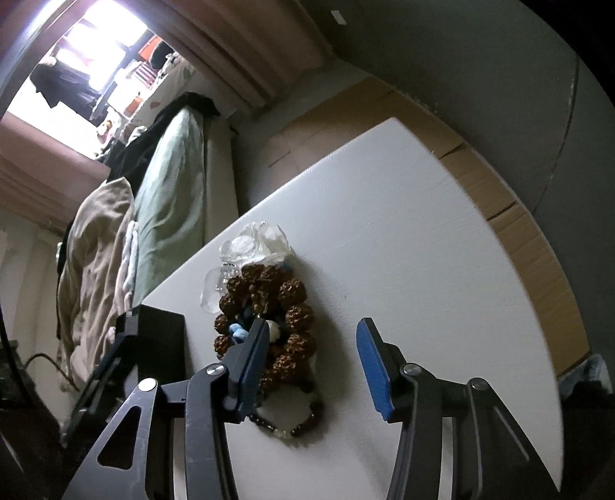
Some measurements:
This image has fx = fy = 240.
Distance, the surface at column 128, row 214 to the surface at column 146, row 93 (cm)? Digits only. 163.4
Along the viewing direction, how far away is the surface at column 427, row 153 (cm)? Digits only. 14.4
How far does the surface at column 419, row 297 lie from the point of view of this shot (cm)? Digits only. 12.5
